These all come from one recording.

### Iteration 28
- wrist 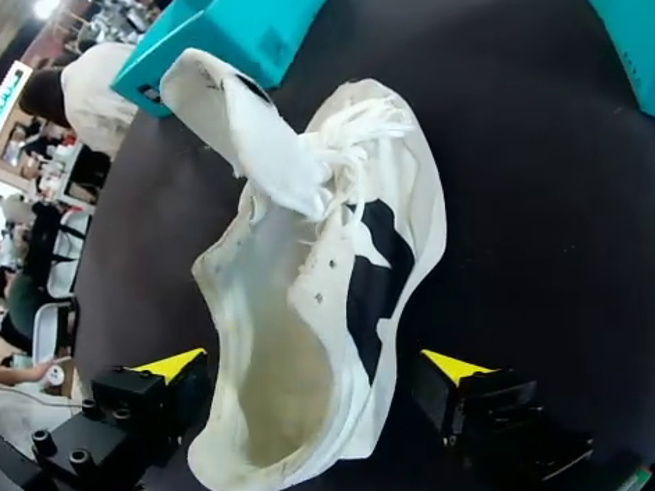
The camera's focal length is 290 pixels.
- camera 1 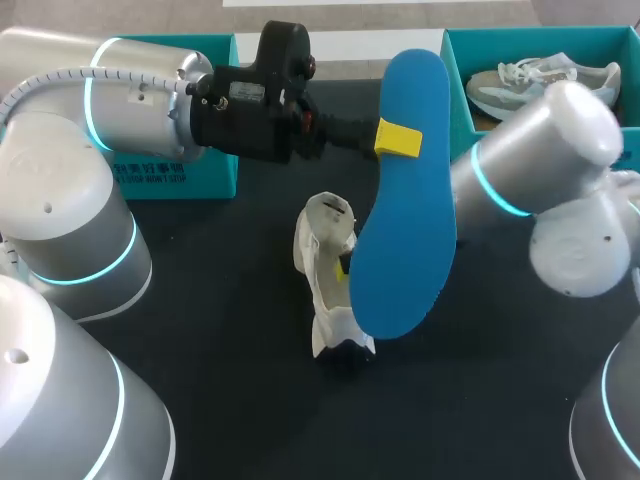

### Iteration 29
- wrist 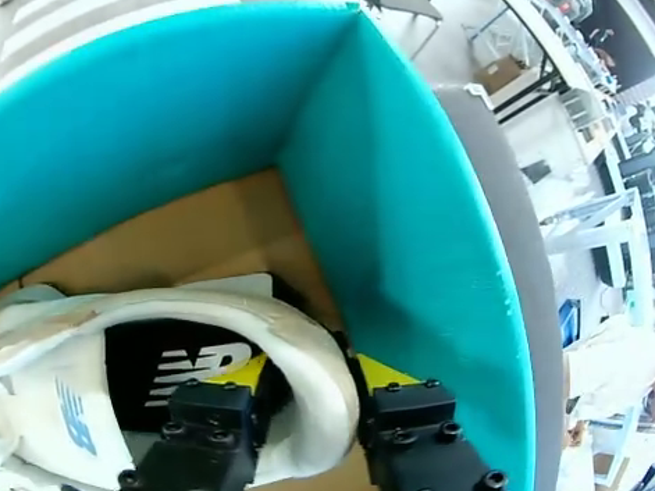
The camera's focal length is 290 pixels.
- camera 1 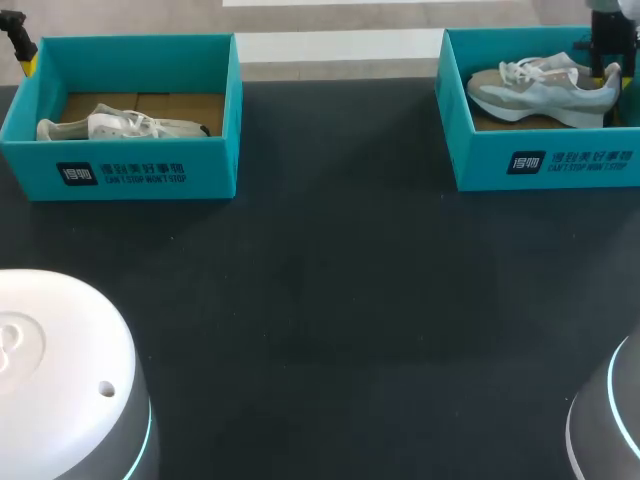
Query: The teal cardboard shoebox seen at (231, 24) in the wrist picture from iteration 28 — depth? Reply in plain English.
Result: It's 9.4 in away.
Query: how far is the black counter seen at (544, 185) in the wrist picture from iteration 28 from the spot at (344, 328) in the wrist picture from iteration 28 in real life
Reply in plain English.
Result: It's about 7.0 in.
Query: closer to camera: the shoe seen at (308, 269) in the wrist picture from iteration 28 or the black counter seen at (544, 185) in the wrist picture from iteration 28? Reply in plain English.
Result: The shoe sits closer.
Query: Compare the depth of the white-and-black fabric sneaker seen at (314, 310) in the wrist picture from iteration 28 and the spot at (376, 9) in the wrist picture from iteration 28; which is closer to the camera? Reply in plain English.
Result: The white-and-black fabric sneaker seen at (314, 310) in the wrist picture from iteration 28 is nearer the lens.
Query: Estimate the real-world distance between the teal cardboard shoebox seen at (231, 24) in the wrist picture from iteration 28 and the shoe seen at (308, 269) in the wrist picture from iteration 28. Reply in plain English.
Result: Roughly 11.6 in.
